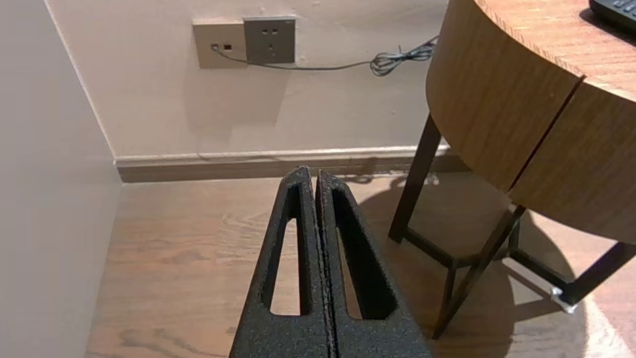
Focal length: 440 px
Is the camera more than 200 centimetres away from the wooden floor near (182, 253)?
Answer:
No.
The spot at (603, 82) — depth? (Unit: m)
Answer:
0.374
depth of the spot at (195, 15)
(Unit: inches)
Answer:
28.2
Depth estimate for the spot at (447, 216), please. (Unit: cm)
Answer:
103.3
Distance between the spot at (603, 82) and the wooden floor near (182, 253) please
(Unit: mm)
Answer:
790
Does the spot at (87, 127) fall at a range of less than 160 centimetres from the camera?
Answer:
Yes.
